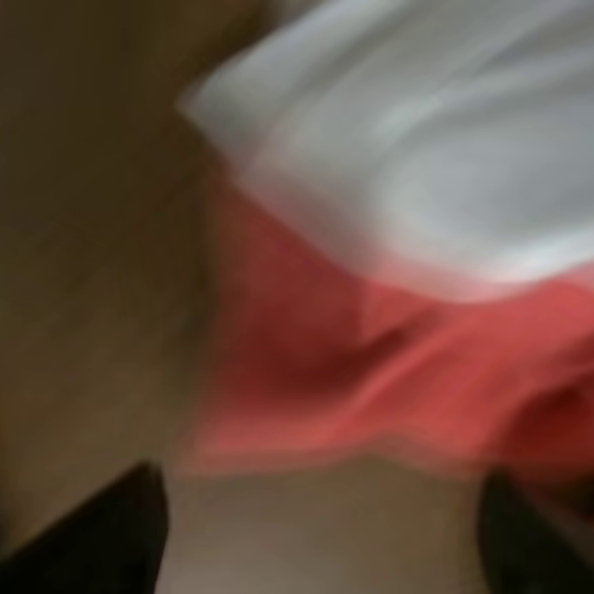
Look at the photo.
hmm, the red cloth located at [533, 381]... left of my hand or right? right
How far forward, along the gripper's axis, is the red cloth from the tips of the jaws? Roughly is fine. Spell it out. two inches
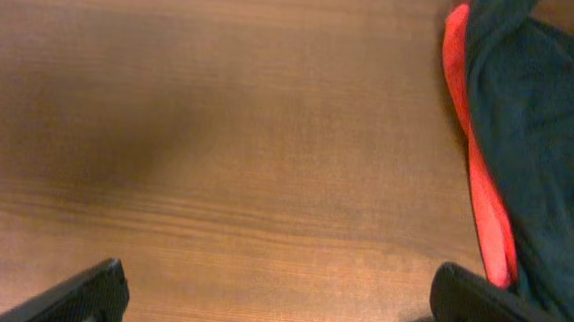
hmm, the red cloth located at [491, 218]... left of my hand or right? right
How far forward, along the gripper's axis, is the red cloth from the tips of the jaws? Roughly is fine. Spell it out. eight inches
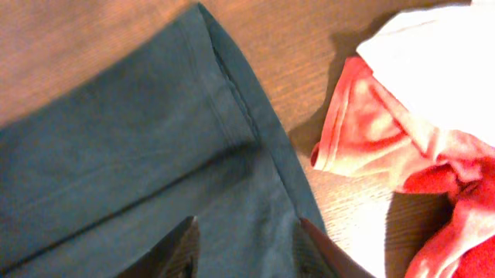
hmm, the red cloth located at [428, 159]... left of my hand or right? right
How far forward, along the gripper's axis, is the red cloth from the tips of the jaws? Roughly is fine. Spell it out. five inches
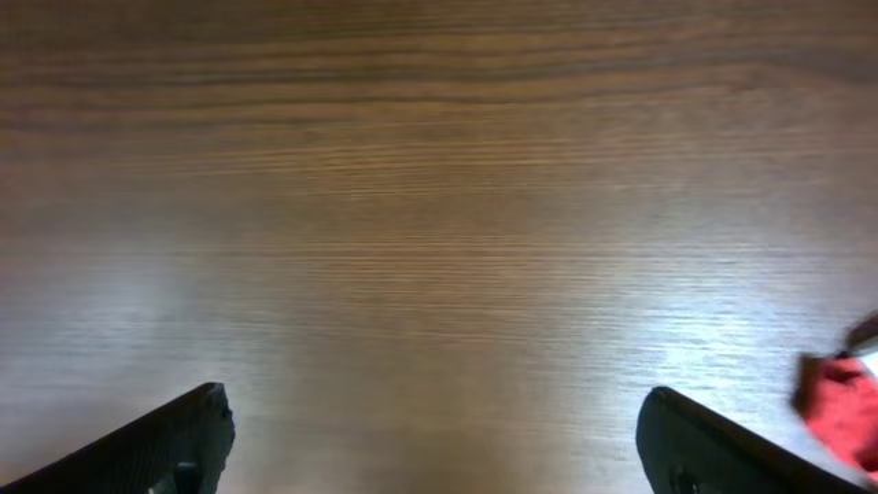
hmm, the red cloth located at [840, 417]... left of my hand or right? right
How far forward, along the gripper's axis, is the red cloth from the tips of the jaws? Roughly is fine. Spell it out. three inches
